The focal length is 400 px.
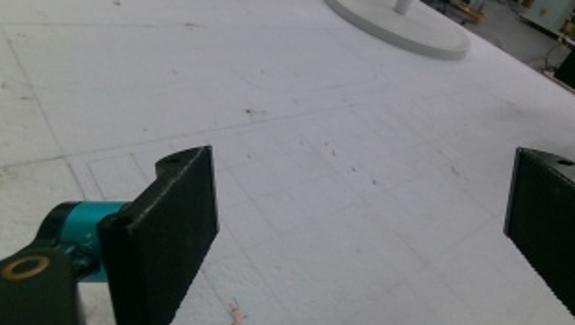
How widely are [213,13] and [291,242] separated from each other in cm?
25.0

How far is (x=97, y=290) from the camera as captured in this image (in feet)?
0.431

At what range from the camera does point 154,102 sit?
9.27 inches

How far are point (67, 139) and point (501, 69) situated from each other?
500mm

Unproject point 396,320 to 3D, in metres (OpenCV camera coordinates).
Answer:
(0.046, 0.067, 0.167)

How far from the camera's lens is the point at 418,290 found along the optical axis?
182 millimetres

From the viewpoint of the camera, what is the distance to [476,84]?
0.424 m

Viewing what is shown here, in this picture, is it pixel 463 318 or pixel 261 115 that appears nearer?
pixel 463 318

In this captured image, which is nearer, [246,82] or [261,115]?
[261,115]

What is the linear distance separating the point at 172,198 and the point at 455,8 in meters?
3.711

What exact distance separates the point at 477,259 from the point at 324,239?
8.8 centimetres

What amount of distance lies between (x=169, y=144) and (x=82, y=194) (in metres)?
0.050

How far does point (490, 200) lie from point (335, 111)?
0.401 feet

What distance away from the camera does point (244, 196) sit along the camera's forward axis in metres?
0.198

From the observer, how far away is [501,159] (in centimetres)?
30.6

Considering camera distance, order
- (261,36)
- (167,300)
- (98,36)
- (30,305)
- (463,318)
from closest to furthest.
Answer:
(30,305)
(167,300)
(463,318)
(98,36)
(261,36)

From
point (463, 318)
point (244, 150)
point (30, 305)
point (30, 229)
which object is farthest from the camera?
point (244, 150)

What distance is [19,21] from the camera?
26.0 cm

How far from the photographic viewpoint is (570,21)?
3.334 metres

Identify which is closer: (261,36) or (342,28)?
(261,36)

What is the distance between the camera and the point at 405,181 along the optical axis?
9.65 inches

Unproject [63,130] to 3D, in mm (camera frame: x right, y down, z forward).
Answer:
(-105, -15, 199)

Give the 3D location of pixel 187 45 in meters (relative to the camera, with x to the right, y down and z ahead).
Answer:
(-0.072, -0.086, 0.298)
